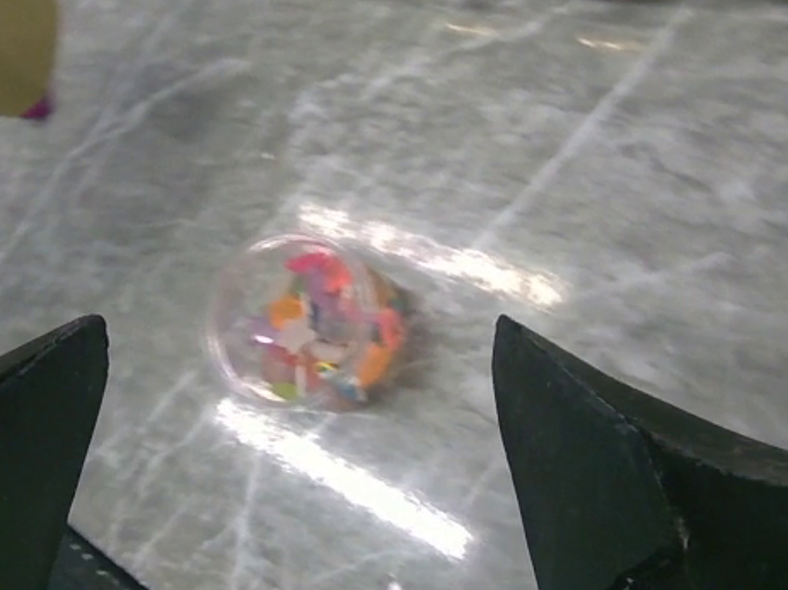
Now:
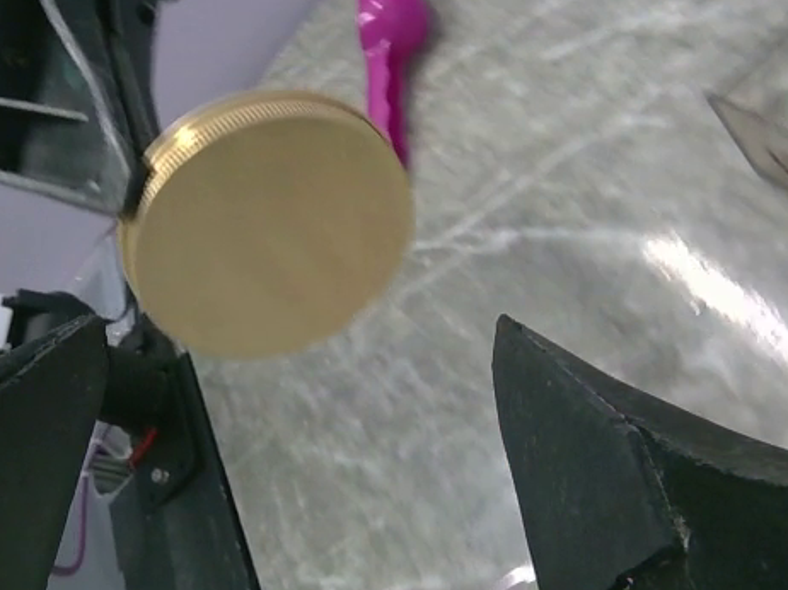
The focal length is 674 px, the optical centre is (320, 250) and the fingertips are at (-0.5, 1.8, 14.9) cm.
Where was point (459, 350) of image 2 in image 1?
[138, 206]
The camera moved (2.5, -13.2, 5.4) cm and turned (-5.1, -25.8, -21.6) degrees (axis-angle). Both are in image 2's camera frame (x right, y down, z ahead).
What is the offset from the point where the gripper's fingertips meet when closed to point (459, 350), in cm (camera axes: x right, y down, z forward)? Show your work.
Match in image 1: (138, 206)
Lens distortion: small
Without the rotation = (138, 206) rotated by (5.1, 25.8, 21.6) degrees = (481, 140)
Shift in y = 140 - 350 = -210 px
Pixels from centre = 140 - 250 = -110 px
Depth = (focal length · move down - pixels from centre · move ahead) / shift = (674 · (-13.2) - (-110) · 5.4) / (-210) = (-8896.8 - (-594)) / (-210) = -8302.8 / (-210) = 39.5 cm
Right of the camera = (x - centre x) · depth / focal length = (459 - 320) · 39.5 / 674 = 8.1 cm
Down from the camera = (y - centre y) · depth / focal length = (350 - 250) · 39.5 / 674 = 5.9 cm
Offset = (right, down, depth) - fingertips = (8.1, 5.9, 39.5) - (-0.5, 1.8, 14.9) = (8.6, 4.1, 24.6) cm
Between the fingers? no
